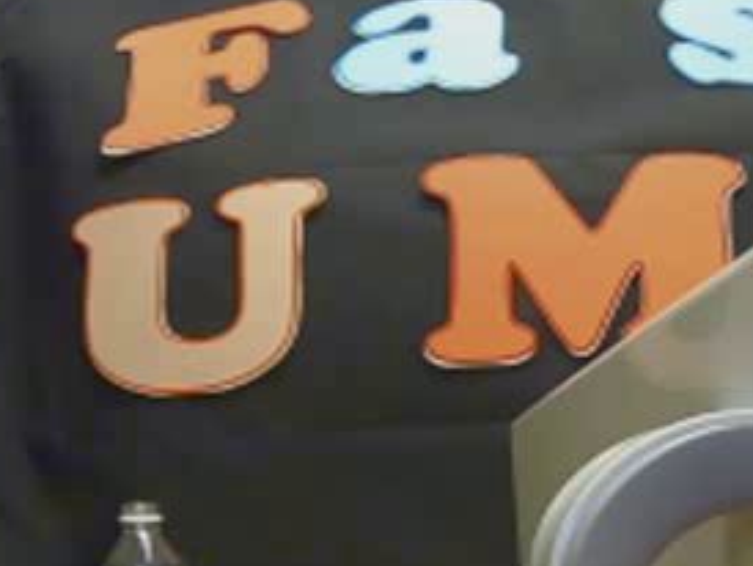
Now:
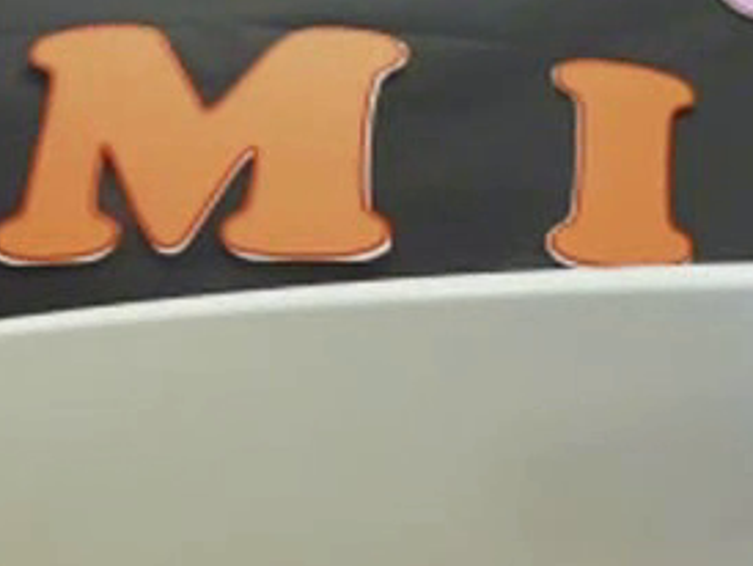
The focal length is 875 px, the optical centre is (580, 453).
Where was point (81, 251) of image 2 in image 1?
[506, 355]
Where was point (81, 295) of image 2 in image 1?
[505, 391]
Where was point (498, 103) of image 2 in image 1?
out of view
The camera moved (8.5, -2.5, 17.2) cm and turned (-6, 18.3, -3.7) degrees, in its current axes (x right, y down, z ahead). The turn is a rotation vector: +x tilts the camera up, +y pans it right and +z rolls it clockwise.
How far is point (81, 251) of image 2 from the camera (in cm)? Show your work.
In image 1: (506, 355)
Lens distortion: too large to triangulate
Depth by eye ≈ 67.9 cm
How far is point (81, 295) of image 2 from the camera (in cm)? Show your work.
In image 1: (505, 391)
Lens distortion: too large to triangulate
Depth by eye ≈ 68.2 cm
